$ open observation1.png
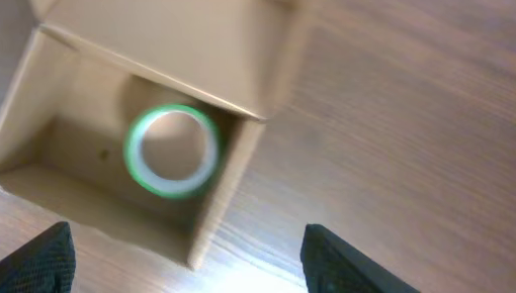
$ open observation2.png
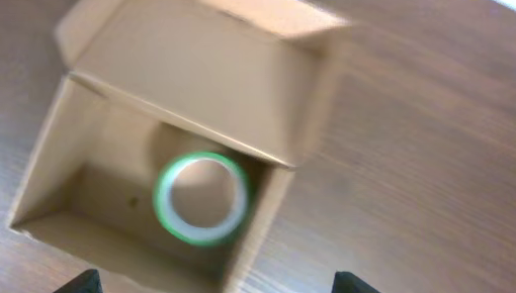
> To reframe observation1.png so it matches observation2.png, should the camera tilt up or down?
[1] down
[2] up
2
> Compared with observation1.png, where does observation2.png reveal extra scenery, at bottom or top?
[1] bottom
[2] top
2
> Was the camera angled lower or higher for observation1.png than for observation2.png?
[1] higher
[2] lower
2
